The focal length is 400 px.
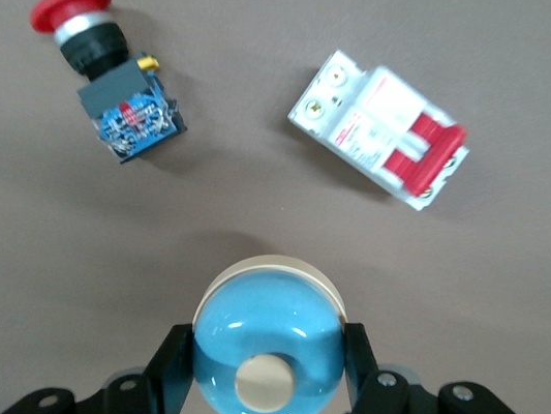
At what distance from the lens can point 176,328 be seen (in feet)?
0.50

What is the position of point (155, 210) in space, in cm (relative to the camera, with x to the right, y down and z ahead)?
(-6.7, 0.2, 22.6)

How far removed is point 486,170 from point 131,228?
8.03 inches

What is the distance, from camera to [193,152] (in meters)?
0.22

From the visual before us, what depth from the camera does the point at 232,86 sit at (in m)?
0.21

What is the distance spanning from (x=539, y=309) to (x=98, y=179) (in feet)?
0.89

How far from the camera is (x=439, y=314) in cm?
24.0

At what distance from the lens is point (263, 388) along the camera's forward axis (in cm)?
12.7

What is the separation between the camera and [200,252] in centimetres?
23.2

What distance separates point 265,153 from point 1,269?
0.534 ft

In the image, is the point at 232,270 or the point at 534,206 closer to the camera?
the point at 232,270

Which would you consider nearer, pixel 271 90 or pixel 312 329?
pixel 312 329

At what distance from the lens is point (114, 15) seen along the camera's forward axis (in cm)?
20.6

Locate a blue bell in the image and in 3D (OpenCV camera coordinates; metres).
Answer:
[268, 345], at (-0.002, 0.045, 0.131)

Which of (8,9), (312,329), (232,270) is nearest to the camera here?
(312,329)

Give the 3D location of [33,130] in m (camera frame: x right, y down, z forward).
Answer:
(-0.129, -0.041, 0.217)

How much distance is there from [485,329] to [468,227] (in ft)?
0.22

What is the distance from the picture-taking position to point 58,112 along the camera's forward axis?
0.21 m
